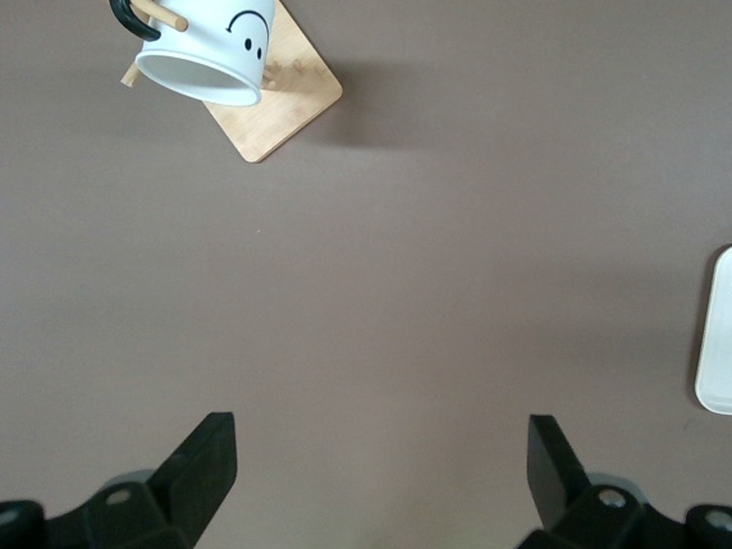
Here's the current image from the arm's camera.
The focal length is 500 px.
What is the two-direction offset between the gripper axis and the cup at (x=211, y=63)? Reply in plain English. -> To point right at the cup, I need to shift 0.137 meters to the left and 0.183 meters up.
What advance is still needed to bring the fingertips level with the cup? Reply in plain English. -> Projected onto the approach axis, the distance from the fingertips to the cup comes to 0.212 meters.
